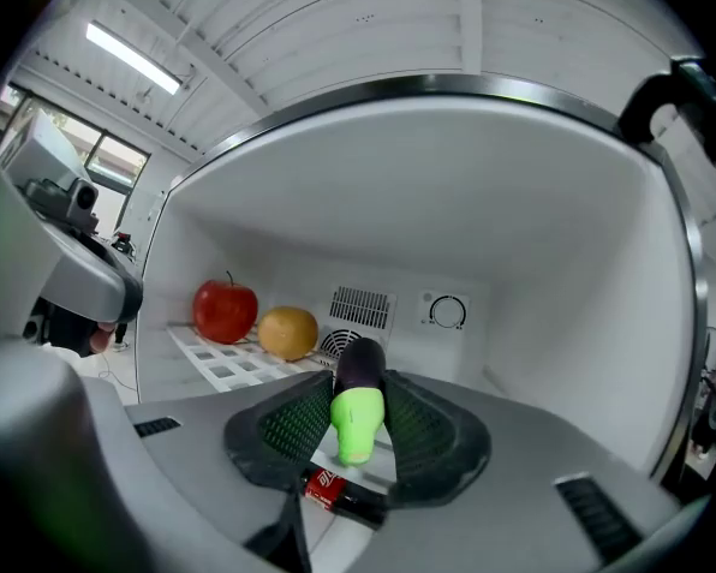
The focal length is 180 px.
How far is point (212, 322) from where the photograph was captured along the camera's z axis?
164 millimetres

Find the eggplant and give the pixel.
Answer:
(361, 365)

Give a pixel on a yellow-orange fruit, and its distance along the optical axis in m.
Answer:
[287,330], 0.171 m

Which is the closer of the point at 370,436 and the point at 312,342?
the point at 370,436

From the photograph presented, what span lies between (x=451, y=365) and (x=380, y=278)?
0.482 ft

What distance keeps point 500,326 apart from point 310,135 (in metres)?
0.217

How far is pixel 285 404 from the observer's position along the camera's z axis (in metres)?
0.066

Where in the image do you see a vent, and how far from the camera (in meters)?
(361, 305), 0.256 meters

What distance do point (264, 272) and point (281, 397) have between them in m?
0.267

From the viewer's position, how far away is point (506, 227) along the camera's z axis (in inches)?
3.19

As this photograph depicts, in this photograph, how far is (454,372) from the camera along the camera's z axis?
0.648 feet

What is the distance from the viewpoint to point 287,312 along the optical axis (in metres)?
0.185

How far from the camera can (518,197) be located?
59mm

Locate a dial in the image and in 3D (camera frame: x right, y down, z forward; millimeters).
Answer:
[448, 312], at (112, 33, 211)

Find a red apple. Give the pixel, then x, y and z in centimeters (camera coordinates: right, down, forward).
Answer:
(224,312), at (-14.3, 2.9, 16.9)

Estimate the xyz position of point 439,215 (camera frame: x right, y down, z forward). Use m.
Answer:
(0.047, -0.041, 0.096)

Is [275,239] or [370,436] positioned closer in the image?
[370,436]

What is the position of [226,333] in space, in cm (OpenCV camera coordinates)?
(-14.5, 5.2, 17.3)

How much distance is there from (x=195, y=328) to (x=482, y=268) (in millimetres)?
330

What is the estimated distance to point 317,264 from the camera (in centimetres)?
29.2

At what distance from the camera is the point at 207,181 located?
0.356ft
